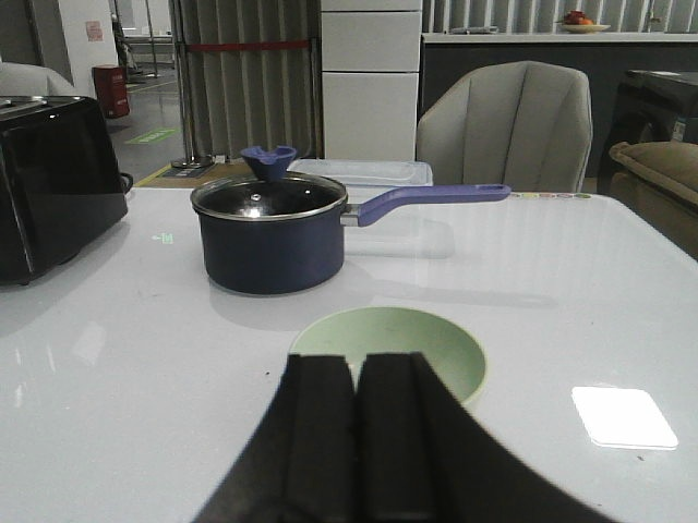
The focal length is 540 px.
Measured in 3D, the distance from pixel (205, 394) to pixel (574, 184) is 122.5 cm.
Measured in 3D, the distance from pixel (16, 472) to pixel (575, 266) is 57.8 cm.
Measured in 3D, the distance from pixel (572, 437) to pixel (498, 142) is 131.6 cm.
